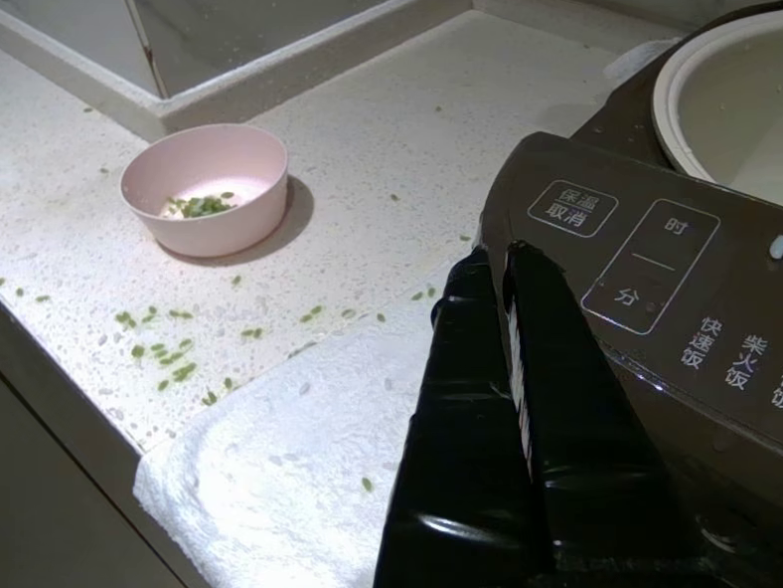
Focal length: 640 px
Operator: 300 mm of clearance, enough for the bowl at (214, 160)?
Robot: yes
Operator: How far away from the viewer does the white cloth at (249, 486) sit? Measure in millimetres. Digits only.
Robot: 328
